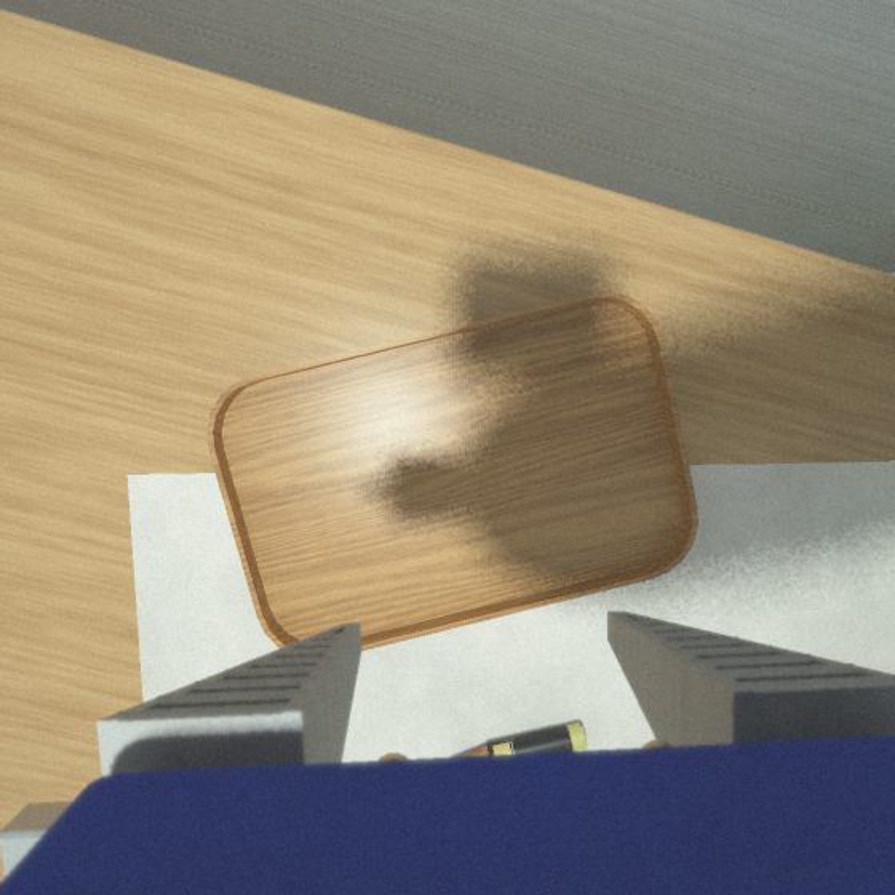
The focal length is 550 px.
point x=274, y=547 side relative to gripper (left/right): left
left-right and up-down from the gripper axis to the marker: right 54 millimetres, then down 167 millimetres
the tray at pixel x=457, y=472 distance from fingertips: 215 millimetres
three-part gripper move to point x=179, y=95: left 161 millimetres, then up 231 millimetres, then forward 219 millimetres
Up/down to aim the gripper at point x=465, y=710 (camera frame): down
